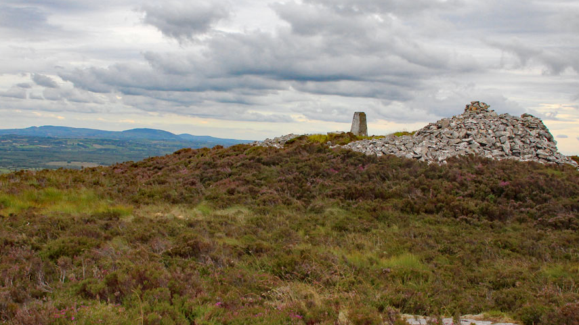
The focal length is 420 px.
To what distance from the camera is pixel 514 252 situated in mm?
10938

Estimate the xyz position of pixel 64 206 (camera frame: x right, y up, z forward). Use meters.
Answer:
(-7.51, -1.46, 13.76)

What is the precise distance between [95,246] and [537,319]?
27.5 feet

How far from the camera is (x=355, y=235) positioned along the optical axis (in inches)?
474

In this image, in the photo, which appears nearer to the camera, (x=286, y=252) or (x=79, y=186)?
(x=286, y=252)

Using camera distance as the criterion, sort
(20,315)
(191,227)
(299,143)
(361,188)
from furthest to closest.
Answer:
(299,143)
(361,188)
(191,227)
(20,315)

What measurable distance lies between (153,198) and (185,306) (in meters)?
10.6

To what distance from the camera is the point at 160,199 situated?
15874mm

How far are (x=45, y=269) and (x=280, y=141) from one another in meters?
22.7

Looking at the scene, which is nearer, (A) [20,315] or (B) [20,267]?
(A) [20,315]

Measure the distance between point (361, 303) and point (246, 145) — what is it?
72.4 ft

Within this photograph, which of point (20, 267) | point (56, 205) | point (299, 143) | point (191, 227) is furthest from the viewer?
point (299, 143)

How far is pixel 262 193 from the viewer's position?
1698cm

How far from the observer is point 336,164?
2015 centimetres

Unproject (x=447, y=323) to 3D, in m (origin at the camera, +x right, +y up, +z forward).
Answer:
(2.23, -2.27, 5.98)

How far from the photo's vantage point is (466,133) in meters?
23.0

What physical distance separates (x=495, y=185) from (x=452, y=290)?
32.6 ft

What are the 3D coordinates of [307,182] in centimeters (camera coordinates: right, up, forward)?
(75, -89, 1843)

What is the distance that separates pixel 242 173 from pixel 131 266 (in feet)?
41.4

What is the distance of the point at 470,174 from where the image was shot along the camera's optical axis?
17708 millimetres

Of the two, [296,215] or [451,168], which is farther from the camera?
[451,168]

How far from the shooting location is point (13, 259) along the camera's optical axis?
25.5 feet

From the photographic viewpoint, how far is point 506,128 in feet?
76.1
